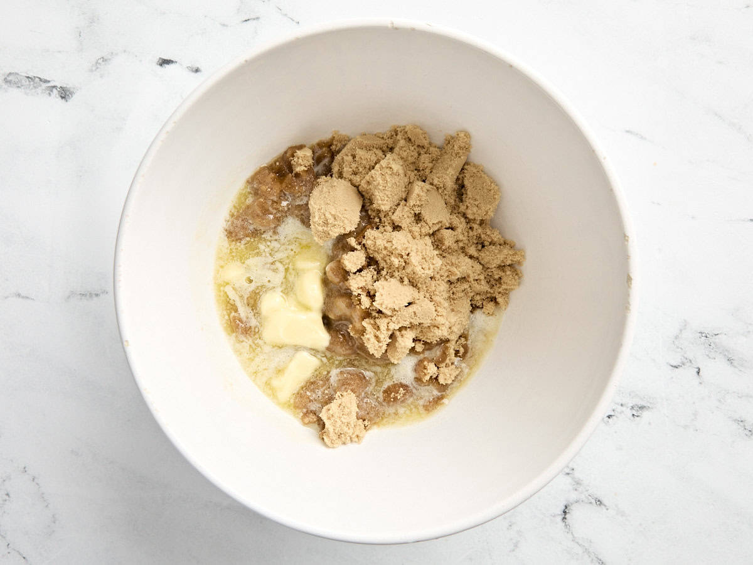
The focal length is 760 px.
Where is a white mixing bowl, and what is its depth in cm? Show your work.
Location: (532, 334)
Edges: (193, 93), (562, 466)
Size in the image = √((562 - 193)² + (466 - 93)²) = 525 px
Physical size ≈ 24.7 cm
Depth = focal length · physical size / size in the image = 760 · 24.7 / 525 = 35.8 cm
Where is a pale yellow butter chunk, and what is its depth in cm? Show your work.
Location: (290, 323)
Edges: (259, 306), (328, 343)
Size in the image = √((328 - 259)² + (343 - 306)²) = 78 px
Physical size ≈ 4.0 cm
Depth = focal length · physical size / size in the image = 760 · 4.0 / 78 = 39.0 cm
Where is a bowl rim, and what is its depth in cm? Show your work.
Location: (629, 244)
Edges: (282, 37), (504, 511)
Size in the image = √((504 - 282)² + (511 - 37)²) = 523 px
Physical size ≈ 22.7 cm
Depth = focal length · physical size / size in the image = 760 · 22.7 / 523 = 33.0 cm
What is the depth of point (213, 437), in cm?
35.6
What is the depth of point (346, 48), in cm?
34.5
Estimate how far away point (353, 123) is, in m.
0.387
